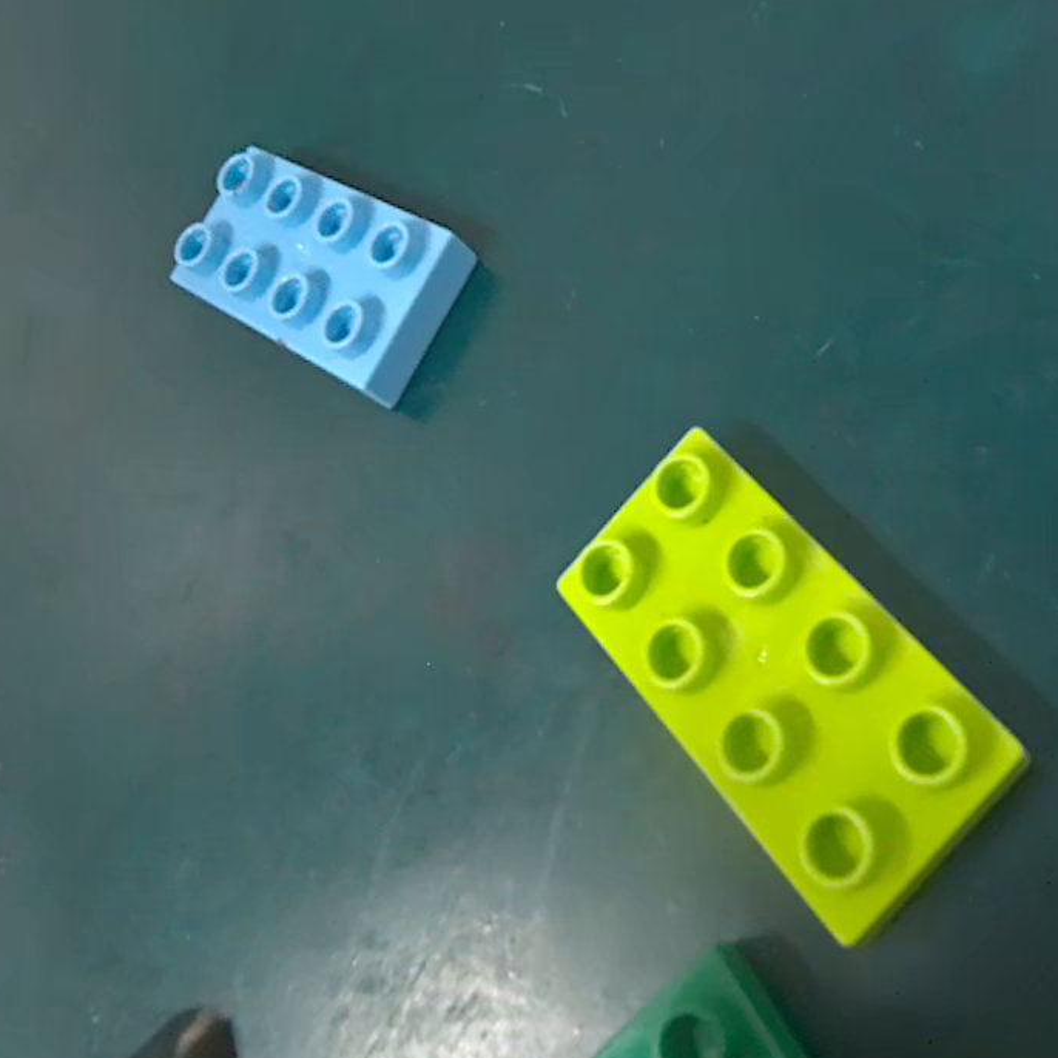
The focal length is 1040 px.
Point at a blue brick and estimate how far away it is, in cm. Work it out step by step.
Position in the image: (307, 259)
Edges: (276, 340), (361, 193)
Size in pixels = √((361 − 276)² + (340 − 193)²) = 170 px
Physical size ≈ 3.1 cm
Distance from the camera = focal length × physical size / size in pixels = 1040 × 3.1 / 170 = 19.0 cm
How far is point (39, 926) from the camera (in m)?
0.190
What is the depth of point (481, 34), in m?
0.224
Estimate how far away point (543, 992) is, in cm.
15.0
